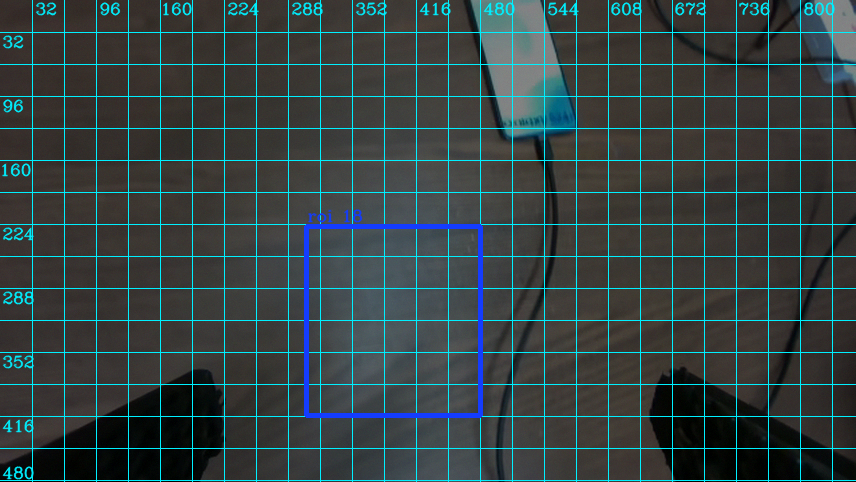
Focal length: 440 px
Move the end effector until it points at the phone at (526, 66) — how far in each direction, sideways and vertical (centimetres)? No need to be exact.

right by 9 cm, up by 4 cm

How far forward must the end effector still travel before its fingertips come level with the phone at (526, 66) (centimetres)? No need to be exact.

35 cm

